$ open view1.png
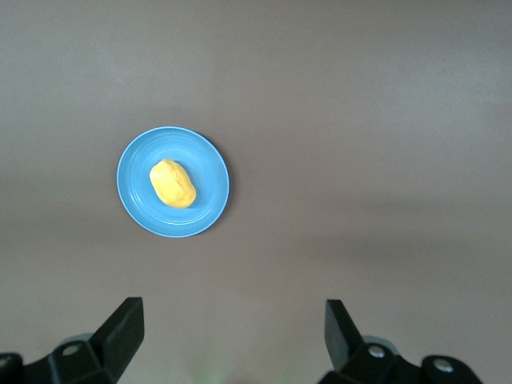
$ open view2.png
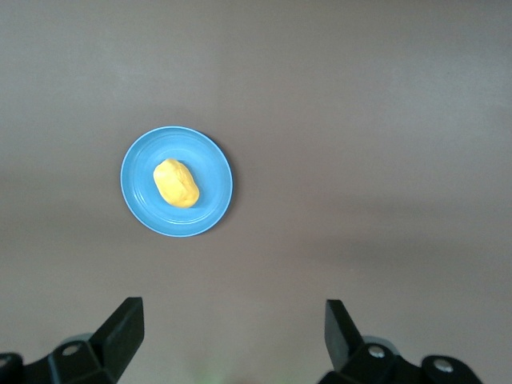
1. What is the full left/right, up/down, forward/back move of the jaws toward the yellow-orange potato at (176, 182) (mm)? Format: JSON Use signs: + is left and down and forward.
{"left_mm": 121, "down_mm": -36, "forward_mm": 359}
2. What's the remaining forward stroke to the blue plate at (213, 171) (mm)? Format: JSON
{"result_mm": 398}
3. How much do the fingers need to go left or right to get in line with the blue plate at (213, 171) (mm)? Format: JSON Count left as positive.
{"left_mm": 65}
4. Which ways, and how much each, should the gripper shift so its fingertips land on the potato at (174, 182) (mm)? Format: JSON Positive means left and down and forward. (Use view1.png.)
{"left_mm": 125, "down_mm": -36, "forward_mm": 358}
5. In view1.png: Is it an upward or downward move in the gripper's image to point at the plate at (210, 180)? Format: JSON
{"result": "up"}
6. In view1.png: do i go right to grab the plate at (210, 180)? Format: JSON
{"result": false}
